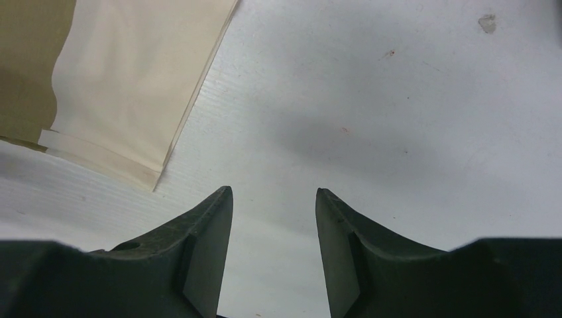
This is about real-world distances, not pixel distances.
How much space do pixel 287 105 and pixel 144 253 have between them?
0.443ft

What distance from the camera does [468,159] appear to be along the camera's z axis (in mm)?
198

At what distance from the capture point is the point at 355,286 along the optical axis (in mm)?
73

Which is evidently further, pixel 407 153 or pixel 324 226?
pixel 407 153

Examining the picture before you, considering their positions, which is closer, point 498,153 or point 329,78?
point 329,78

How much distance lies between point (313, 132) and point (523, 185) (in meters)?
0.16

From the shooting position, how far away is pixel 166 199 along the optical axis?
220mm

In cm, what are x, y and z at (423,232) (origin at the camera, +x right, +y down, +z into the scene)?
(11.7, 6.0, 23.1)

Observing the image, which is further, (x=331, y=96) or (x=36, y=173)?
(x=36, y=173)

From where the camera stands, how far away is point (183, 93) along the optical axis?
179 mm

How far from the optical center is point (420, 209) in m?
0.22

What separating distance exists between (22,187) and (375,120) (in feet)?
0.86

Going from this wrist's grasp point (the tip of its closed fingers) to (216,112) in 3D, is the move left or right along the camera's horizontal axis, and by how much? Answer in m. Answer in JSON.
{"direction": "left", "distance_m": 0.037}

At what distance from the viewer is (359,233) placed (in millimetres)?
85

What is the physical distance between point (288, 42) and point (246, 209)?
12.4cm

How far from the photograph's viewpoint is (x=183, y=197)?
8.58 inches

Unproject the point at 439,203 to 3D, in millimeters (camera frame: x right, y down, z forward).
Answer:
(122, 34, 216)

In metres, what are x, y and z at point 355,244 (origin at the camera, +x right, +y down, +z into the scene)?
(0.020, 0.023, 0.076)

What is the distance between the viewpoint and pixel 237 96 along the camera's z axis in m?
0.18

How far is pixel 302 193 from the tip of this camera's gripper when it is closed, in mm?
69

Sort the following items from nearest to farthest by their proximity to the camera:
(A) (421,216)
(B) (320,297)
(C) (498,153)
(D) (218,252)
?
(D) (218,252) → (C) (498,153) → (A) (421,216) → (B) (320,297)

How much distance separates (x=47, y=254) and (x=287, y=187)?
18.2 centimetres

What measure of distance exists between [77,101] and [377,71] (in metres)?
0.19

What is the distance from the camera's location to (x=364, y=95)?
0.585 feet

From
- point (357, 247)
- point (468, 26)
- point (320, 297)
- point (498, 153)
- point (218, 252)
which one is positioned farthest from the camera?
point (320, 297)

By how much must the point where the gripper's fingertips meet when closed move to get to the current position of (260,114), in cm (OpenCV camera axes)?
(-0.9, -4.6, 3.7)

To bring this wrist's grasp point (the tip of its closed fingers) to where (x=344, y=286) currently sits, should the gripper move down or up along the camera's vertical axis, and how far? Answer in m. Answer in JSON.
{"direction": "down", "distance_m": 0.020}
